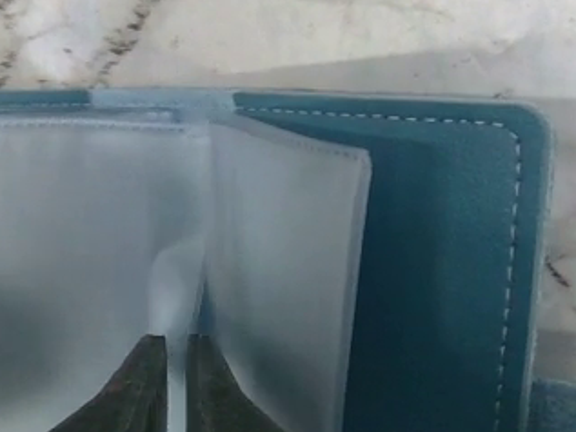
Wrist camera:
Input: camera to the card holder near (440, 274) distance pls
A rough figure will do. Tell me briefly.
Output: Somewhere near 11cm.
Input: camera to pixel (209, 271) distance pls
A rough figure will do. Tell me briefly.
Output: Somewhere near 14cm.
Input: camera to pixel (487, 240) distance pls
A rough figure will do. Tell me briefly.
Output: Somewhere near 10cm.
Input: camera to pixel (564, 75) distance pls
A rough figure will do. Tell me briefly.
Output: Somewhere near 12cm.
